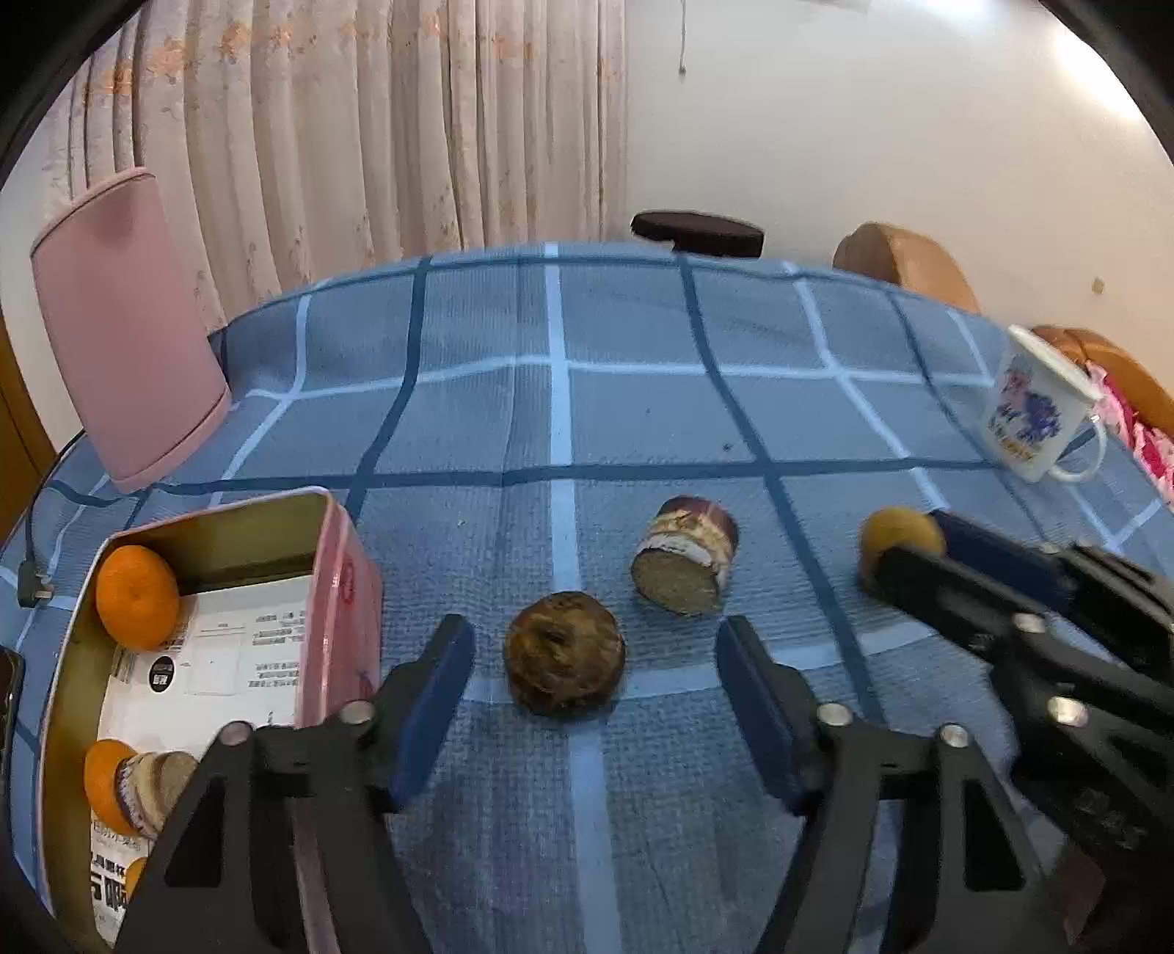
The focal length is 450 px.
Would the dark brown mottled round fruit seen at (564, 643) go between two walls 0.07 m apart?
yes
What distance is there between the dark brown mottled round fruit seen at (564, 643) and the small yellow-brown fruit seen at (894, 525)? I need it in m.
around 0.104 m
